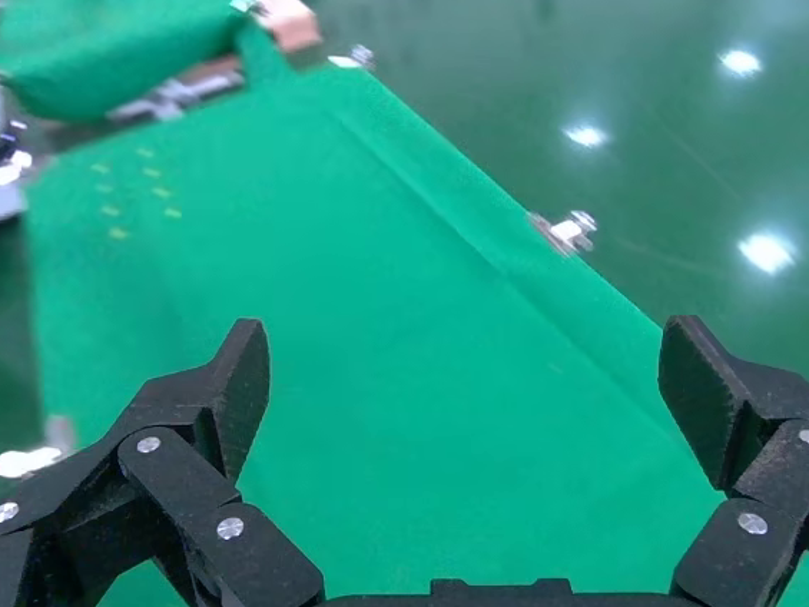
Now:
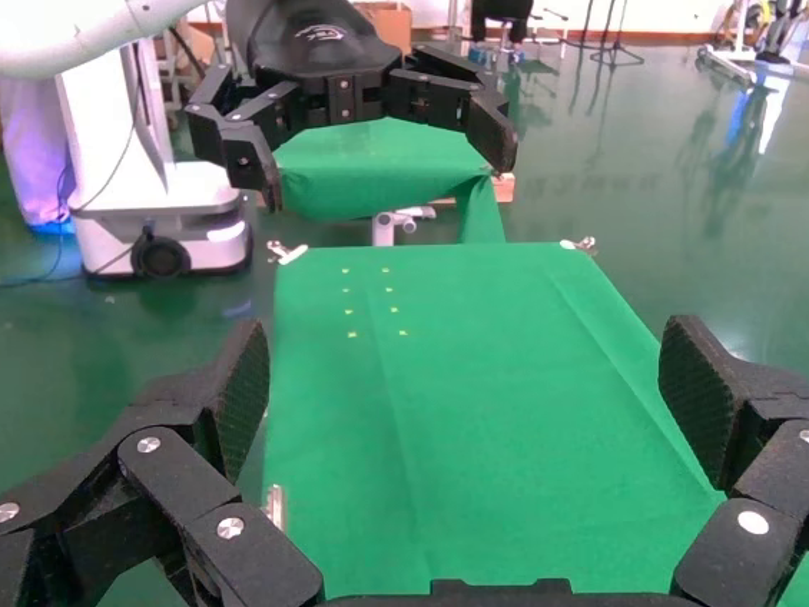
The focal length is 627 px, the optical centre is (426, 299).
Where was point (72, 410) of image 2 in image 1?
out of view
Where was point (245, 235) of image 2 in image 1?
[33, 166]
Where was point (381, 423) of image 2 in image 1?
[165, 314]
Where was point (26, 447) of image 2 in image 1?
out of view
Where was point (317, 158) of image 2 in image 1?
[50, 50]
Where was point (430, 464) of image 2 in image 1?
[222, 338]
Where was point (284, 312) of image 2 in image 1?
[41, 233]
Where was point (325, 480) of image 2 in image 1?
[115, 392]
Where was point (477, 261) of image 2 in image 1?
[243, 111]
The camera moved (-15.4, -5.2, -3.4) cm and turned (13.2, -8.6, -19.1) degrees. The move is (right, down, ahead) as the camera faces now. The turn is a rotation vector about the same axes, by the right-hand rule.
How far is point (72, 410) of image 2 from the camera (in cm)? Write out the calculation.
Match in image 1: out of view, so can't triangulate
Depth: about 156.7 cm
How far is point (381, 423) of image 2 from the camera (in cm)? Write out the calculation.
Match in image 1: (165, 314)
Lens distortion: small
Corrected for the turn = (165, 314) rotated by (-13.2, 8.6, 19.1) degrees = (251, 385)
Disparity in x = 251 - 381 = -130 px
Pixels from centre = 251 - 426 = -175 px
Depth = (focal length * move right - pixels from centre * move ahead) / disparity = (627 * (-15.4) - (-175) * (-3.4)) / (-130) = (-9655.8 - 595) / (-130) = -10250.8 / (-130) = 78.9 cm
